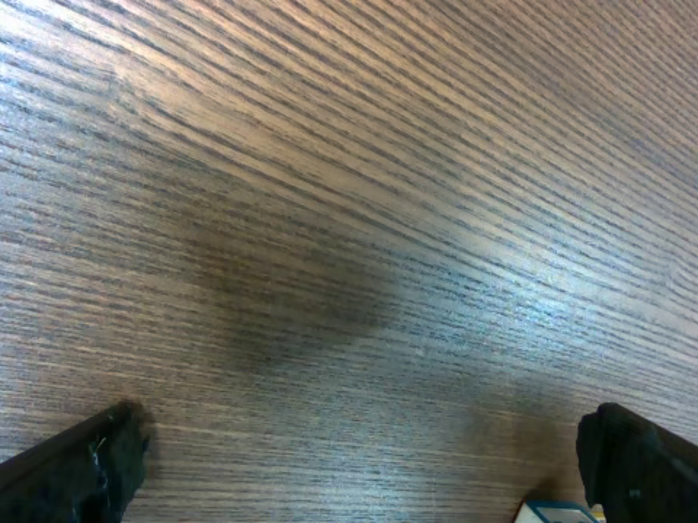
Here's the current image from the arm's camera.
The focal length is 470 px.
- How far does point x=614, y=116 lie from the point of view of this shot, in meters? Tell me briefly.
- From the lens, point x=614, y=116 is about 0.126 meters away.
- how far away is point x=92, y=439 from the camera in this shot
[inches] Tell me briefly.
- The distance from the camera to point x=92, y=439 is 3.2 inches.
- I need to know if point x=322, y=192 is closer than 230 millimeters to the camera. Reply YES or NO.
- YES
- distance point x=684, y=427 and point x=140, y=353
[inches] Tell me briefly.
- Point x=140, y=353 lies at a distance from point x=684, y=427 of about 7.6 inches.
